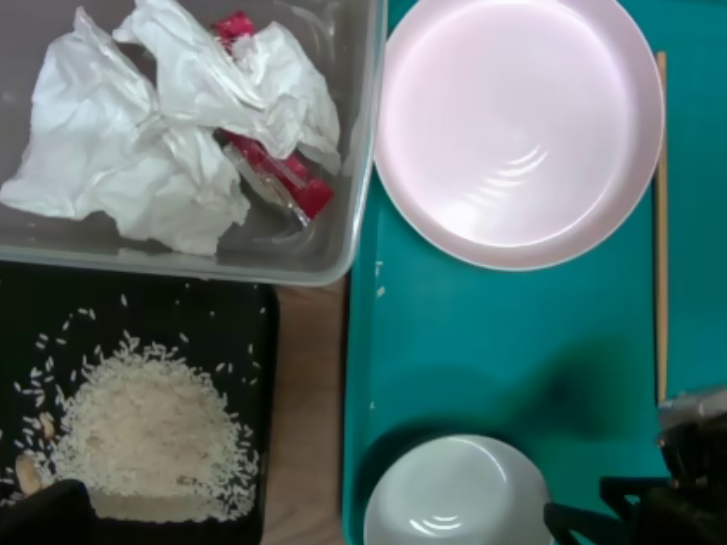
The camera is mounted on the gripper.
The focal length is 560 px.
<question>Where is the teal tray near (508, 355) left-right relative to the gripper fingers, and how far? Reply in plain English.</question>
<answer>The arm's lateral step to align the jaws with the teal tray is 9.7 centimeters to the right.</answer>
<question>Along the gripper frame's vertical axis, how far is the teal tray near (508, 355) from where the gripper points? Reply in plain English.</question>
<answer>For the arm to point straight at the teal tray near (508, 355), its up/down shift in the gripper's frame is 12.4 centimeters down.</answer>
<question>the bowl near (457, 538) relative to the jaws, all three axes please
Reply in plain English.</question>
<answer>For the tool tip to get to the bowl near (457, 538), move it 6.5 centimeters to the right, 24.5 centimeters down and 21.5 centimeters forward.</answer>
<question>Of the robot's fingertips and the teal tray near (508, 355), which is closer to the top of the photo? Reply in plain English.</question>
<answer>The teal tray near (508, 355) is closer to the top edge than the robot's fingertips.</answer>
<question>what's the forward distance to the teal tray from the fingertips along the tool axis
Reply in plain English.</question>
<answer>To be level with the teal tray, the gripper must still advance 26.3 centimeters.</answer>
